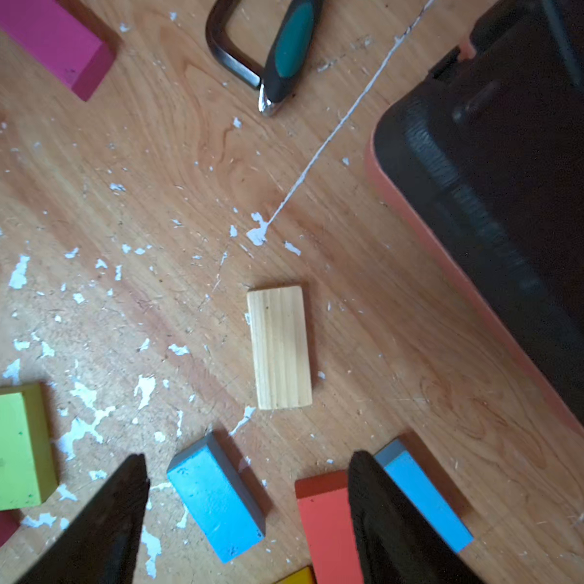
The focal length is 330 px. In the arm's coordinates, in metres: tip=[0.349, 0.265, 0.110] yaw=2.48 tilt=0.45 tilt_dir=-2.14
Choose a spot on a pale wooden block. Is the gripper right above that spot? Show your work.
Pale wooden block: at (277, 348)
Going straight down, the gripper lands at: (258, 383)
Error right in the image ~ 0.010 m
Error up in the image ~ 0.018 m
Image right, in the arm's axes = (cos(yaw), sin(yaw)) = (cos(2.48), sin(2.48)) = (-0.789, 0.614)
Image up, in the arm's axes = (-sin(yaw), cos(yaw)) = (-0.614, -0.789)
Move = error right * image right + error up * image up = 0.010 * (-0.789, 0.614) + 0.018 * (-0.614, -0.789) = (-0.019, -0.008) m
Target = tip + move = (0.349, 0.265) + (-0.019, -0.008) = (0.330, 0.257) m
Distance to move = sqrt((-0.019)**2 + (-0.008)**2) = 0.021 m
Lined up (within 0.02 m)? 0.021 >= 0.02, so no
